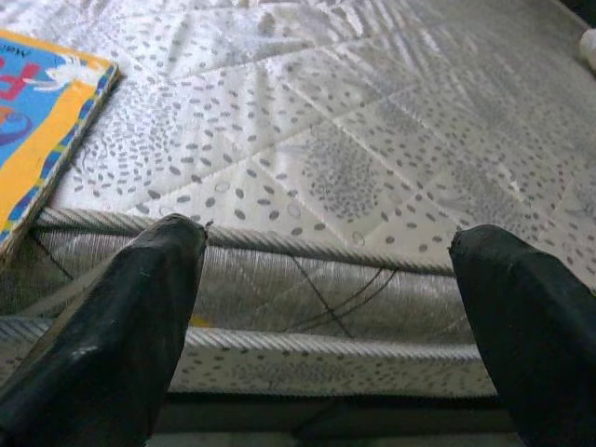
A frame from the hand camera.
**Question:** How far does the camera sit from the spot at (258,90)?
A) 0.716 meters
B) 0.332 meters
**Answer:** B)

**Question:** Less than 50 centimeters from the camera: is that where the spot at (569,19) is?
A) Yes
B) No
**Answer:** B)

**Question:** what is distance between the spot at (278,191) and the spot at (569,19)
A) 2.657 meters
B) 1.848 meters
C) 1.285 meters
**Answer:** C)

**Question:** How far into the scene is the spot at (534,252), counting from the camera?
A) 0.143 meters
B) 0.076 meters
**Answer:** B)

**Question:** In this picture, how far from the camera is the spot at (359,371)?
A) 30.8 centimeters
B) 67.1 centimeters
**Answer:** A)

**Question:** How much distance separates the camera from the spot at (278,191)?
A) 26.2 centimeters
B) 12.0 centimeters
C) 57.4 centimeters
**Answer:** A)

